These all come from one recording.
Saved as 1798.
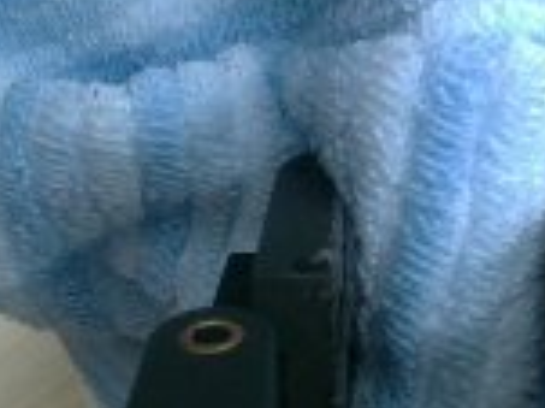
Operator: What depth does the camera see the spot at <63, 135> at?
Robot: 10.1 centimetres.
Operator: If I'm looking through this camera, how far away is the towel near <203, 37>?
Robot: 11.4 centimetres.
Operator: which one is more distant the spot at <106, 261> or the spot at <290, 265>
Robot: The spot at <106, 261>.
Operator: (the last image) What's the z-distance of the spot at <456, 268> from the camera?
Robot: 8.4 centimetres.
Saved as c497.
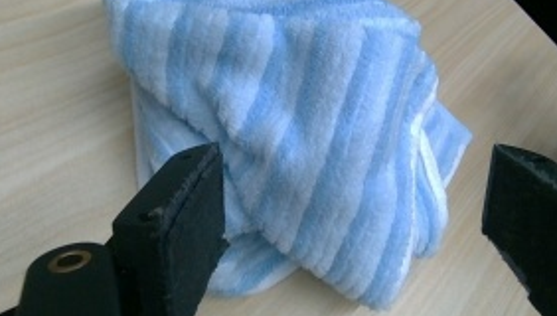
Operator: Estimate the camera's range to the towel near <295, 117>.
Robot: 16.8 centimetres.
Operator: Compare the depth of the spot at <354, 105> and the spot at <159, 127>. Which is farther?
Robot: The spot at <159, 127>.
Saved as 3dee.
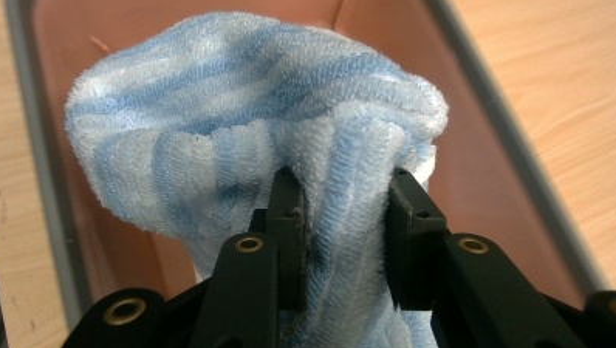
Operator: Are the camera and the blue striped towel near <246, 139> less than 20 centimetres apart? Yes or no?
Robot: Yes.
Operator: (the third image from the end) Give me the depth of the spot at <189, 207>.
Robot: 10.4 centimetres.
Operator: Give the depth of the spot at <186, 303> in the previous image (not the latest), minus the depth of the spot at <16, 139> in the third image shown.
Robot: -12.8 centimetres.
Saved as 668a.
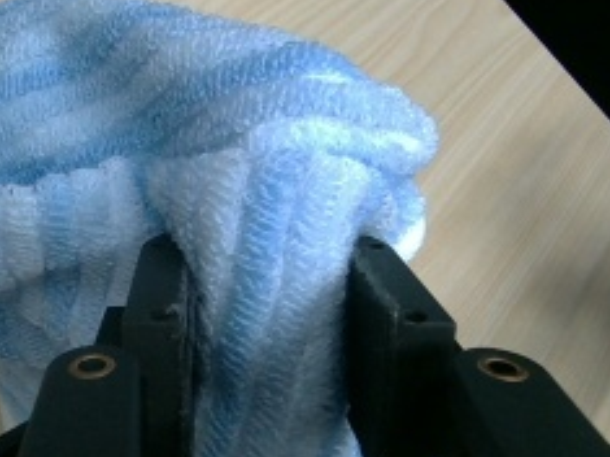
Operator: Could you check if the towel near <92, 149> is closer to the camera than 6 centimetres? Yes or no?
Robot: No.
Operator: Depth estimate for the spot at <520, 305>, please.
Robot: 29.7 centimetres.
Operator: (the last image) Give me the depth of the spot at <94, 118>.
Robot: 10.5 centimetres.
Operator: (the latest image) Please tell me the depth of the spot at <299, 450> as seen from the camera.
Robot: 8.9 centimetres.
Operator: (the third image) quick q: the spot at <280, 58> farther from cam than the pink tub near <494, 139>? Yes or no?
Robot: No.
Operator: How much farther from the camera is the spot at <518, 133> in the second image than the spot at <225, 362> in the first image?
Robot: 24.3 centimetres.
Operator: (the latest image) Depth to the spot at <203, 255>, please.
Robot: 8.5 centimetres.
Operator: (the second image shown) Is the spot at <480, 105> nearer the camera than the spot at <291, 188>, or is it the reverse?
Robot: The spot at <291, 188>.
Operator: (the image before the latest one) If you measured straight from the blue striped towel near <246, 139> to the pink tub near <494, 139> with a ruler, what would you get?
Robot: 13.5 centimetres.
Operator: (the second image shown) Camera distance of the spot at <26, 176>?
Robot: 19.1 centimetres.
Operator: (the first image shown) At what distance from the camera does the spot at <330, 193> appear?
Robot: 8.9 centimetres.
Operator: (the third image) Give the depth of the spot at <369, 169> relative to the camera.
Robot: 8.6 centimetres.
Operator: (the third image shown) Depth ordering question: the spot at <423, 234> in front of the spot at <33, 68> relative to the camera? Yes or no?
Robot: Yes.
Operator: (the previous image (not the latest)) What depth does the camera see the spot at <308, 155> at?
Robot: 8.8 centimetres.
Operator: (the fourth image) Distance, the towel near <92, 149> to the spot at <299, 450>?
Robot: 6.6 centimetres.
